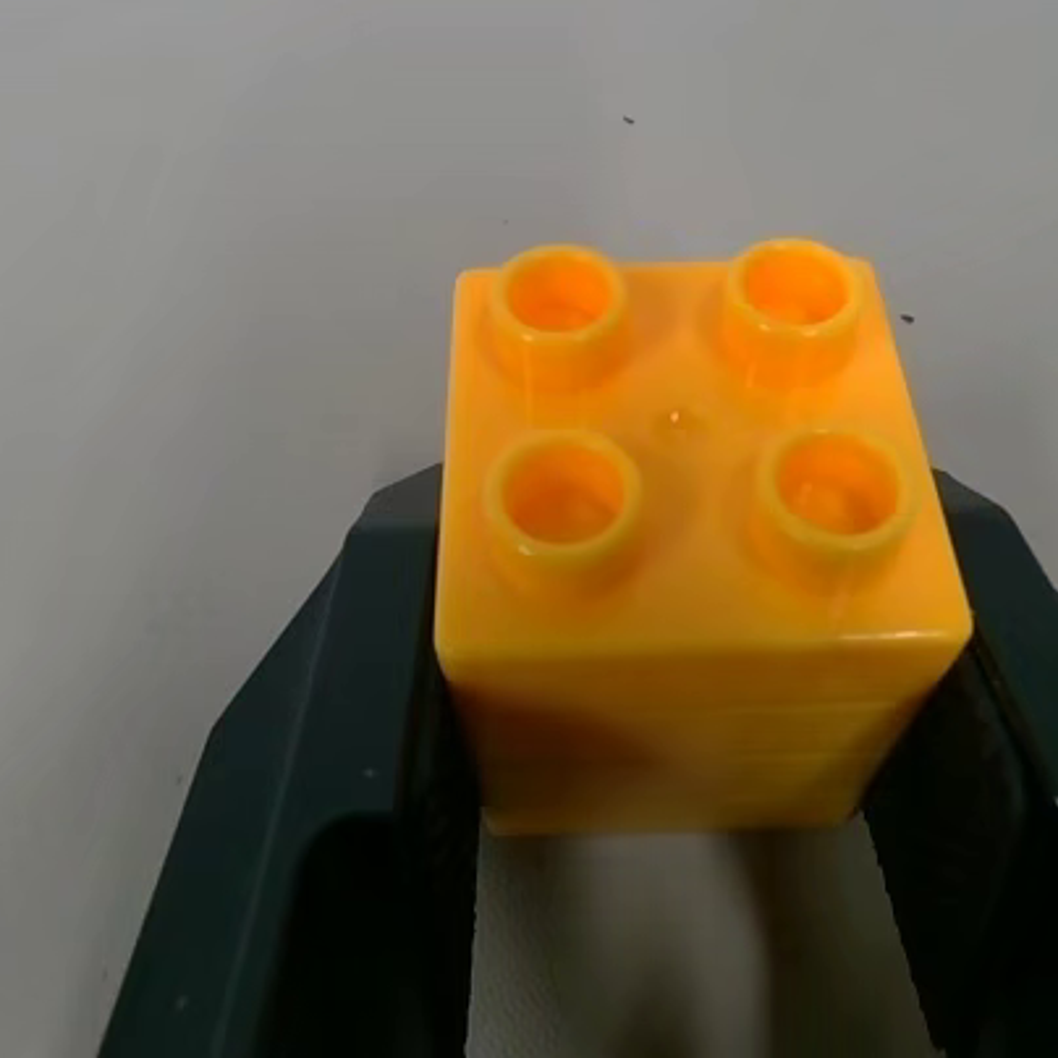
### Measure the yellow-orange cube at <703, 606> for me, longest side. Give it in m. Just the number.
0.046

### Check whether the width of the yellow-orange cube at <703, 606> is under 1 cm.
No.

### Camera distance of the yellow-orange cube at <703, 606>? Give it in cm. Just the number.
6.3

